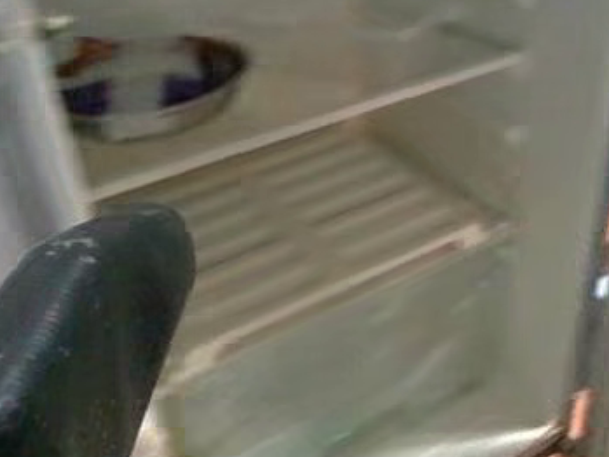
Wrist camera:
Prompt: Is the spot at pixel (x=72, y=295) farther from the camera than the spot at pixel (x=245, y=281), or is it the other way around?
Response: spot at pixel (x=245, y=281)

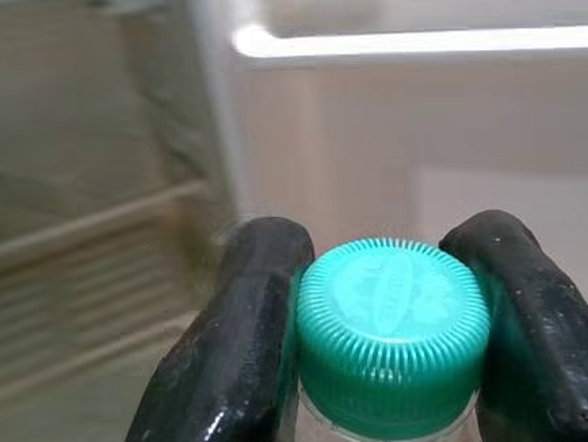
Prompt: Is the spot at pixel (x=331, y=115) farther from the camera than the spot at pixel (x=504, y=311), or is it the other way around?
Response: spot at pixel (x=331, y=115)

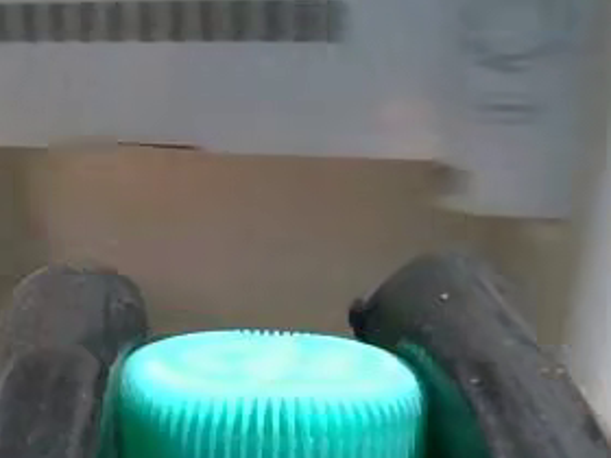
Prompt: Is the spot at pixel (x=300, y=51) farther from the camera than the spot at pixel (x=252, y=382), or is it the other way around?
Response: spot at pixel (x=300, y=51)

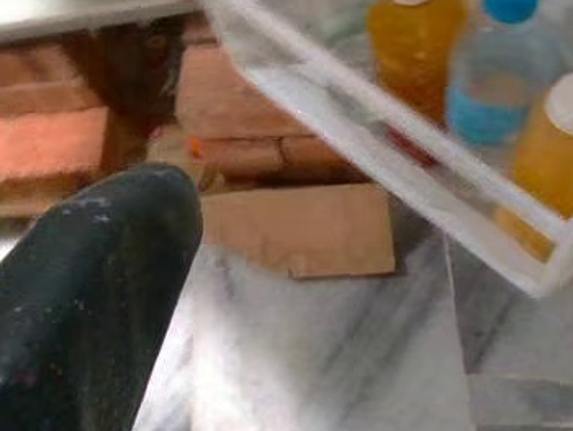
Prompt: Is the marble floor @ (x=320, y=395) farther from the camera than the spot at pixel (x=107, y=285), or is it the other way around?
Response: marble floor @ (x=320, y=395)

